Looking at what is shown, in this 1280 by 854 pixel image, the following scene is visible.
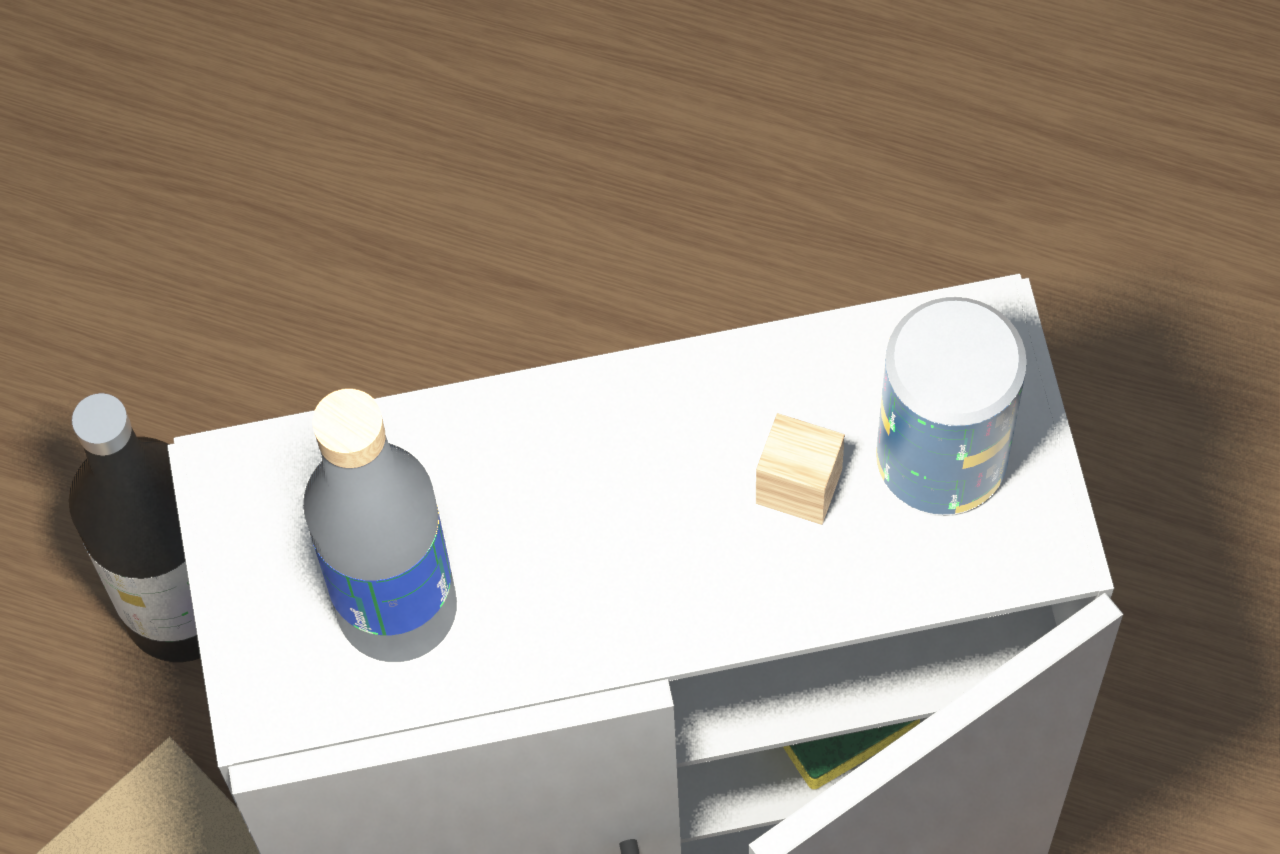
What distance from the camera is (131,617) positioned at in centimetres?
204.5

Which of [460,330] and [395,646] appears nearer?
[395,646]

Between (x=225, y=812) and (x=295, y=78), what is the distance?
52.6 centimetres

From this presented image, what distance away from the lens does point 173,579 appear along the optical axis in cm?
198.3

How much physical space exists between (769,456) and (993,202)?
63.7cm

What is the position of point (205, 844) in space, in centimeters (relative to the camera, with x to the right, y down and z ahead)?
(-26.4, 25.4, 203.2)

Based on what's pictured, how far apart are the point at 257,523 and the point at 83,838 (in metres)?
0.441

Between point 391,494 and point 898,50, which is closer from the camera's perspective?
point 391,494

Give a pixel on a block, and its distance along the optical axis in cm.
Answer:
(799, 468), 162.6 cm

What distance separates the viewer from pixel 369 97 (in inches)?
89.13

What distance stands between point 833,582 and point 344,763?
25.6cm

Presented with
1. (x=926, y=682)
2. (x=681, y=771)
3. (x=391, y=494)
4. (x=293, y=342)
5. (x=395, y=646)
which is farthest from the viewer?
(x=293, y=342)

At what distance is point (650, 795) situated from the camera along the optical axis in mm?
1758

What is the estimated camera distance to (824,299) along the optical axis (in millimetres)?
2196

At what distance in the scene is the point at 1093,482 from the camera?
84.26 inches

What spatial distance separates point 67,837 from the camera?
2.036 meters

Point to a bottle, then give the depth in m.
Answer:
(133, 529), 1.922 m

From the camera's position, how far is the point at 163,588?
198.9cm

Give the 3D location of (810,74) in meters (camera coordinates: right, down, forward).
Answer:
(0.115, -0.238, 2.262)
